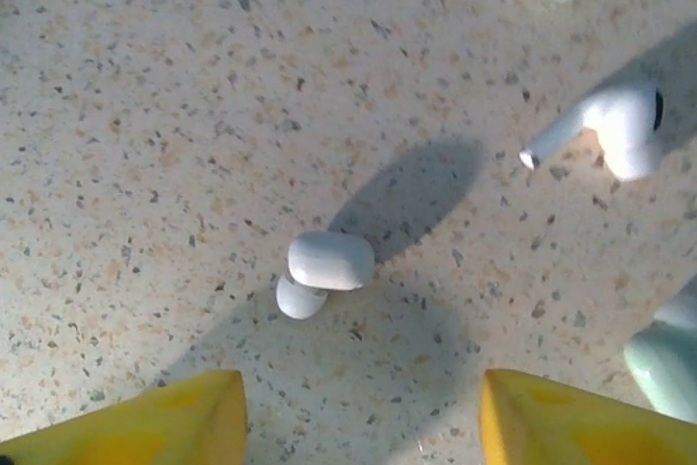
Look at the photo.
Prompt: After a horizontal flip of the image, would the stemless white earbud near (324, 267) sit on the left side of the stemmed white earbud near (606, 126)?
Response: No.

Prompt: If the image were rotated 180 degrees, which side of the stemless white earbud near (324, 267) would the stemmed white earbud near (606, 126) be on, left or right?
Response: Left.

